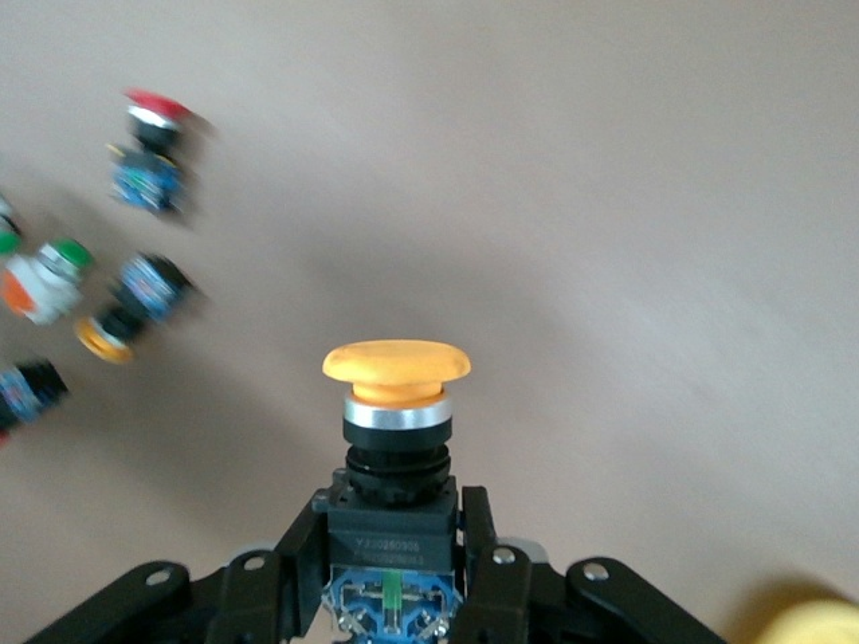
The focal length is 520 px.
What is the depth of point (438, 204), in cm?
34.7
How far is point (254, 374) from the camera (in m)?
0.38
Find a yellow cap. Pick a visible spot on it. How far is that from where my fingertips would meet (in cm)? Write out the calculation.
Where the fingertips would meet: pixel (398, 513), depth ≈ 16.4 cm
Yellow cap: pixel (397, 374), depth ≈ 12.6 cm
Forward = object depth − fingertip depth = 12.6 − 16.4 = -3.8 cm
Right of the fingertips ≈ 0.2 cm
Down from the fingertips ≈ -4.7 cm
Total distance = √(forward² + right² + down²) = √((-3.8)² + 0.2² + (-4.7)²) = 6.0 cm
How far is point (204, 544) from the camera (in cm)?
40.2
